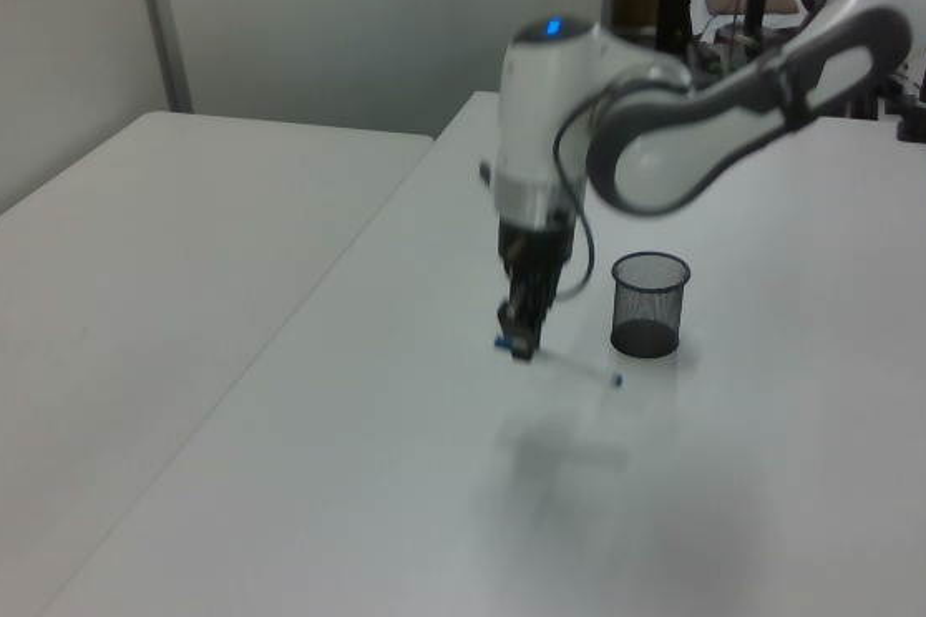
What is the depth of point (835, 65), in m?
0.764
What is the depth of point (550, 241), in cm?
96.2
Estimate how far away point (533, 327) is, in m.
1.042
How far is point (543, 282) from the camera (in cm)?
100.8
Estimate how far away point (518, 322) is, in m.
0.990
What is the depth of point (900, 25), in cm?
75.3
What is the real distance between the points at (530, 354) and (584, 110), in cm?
28.2
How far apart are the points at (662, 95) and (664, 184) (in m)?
0.073
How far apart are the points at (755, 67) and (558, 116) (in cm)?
16.9
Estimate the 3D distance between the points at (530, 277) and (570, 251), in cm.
4.7
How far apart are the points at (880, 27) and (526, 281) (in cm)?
37.4
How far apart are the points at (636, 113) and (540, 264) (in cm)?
21.2
